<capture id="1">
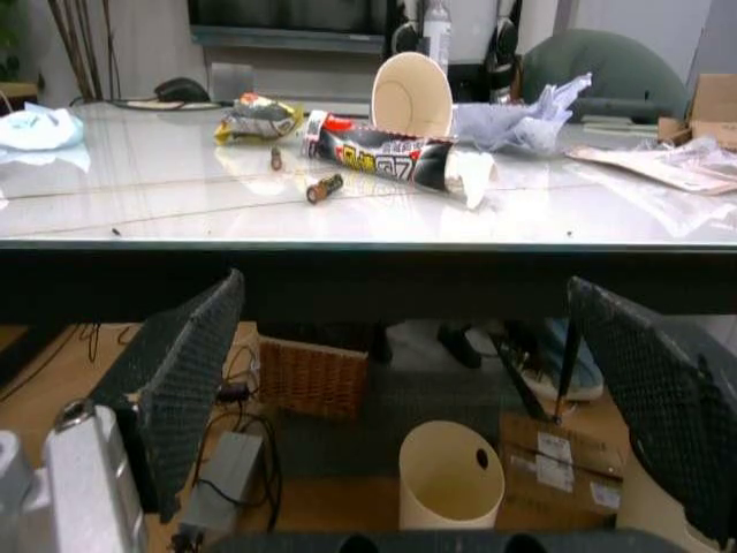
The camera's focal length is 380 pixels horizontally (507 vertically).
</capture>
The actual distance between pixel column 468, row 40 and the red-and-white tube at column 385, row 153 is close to 83.6 centimetres.
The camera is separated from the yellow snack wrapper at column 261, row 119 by 43.6 centimetres.
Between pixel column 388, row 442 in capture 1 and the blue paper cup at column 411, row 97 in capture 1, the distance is 85.2 centimetres.
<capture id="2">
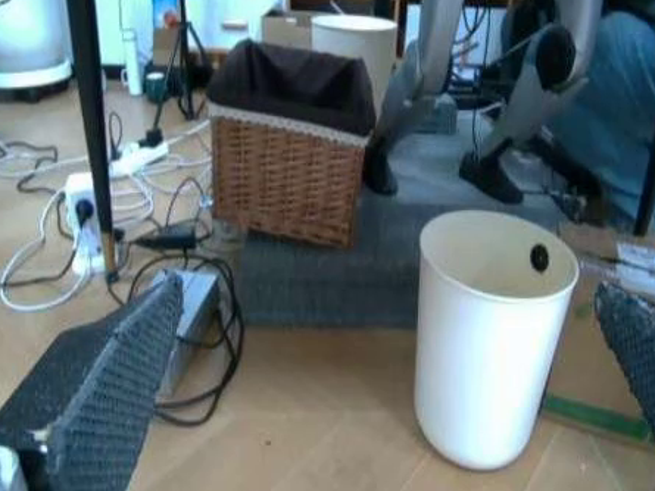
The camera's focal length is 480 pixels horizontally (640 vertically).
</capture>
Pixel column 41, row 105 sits 220.1 centimetres from the camera.
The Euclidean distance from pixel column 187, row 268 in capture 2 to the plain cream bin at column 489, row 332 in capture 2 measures 79.6 centimetres.
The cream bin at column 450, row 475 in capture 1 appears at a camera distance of 92.6 centimetres.
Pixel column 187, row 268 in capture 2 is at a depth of 118.8 centimetres.
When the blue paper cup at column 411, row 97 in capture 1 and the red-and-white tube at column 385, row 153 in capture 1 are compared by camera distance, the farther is the blue paper cup.
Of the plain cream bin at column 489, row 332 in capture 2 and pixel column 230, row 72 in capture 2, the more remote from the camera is pixel column 230, row 72 in capture 2.
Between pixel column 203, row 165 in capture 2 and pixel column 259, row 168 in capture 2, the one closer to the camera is pixel column 259, row 168 in capture 2.
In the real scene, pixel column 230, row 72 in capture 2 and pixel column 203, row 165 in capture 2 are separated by 71.9 centimetres, point to point.
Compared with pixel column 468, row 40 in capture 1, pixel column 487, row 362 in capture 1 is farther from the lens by 38.0 centimetres.
